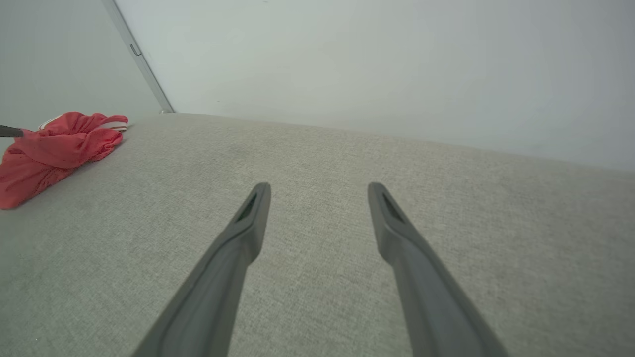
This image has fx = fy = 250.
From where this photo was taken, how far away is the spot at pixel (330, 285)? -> 6.3 inches
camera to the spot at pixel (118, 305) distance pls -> 6.8 inches
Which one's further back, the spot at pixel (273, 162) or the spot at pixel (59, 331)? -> the spot at pixel (273, 162)
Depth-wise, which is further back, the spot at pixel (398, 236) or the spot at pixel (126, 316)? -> the spot at pixel (126, 316)
